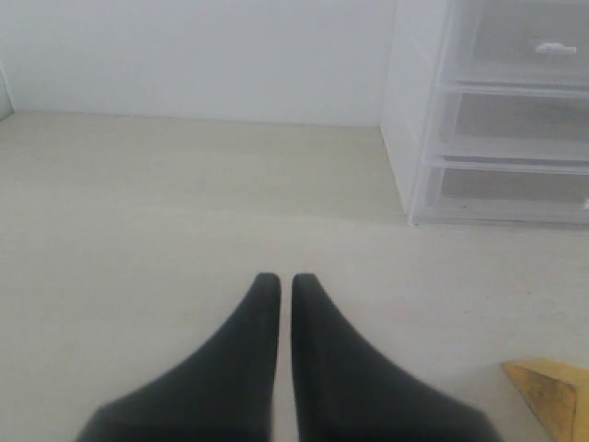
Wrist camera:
[request] What distance separates the sponge at pixel (552,396) from the camera? Answer in a sentence.
[reply] The range from the camera to the sponge at pixel (552,396) is 28.4 centimetres.
[request] What's the straight distance from point (391,227) over to the sponge at pixel (552,396)? Answer in a sentence.
[reply] The segment joining point (391,227) and the sponge at pixel (552,396) has a length of 22.3 centimetres.
[request] From this vantage point, how far off is point (391,227)? Answer in a sentence.
[reply] Measured from the camera, point (391,227) is 47.9 centimetres away.
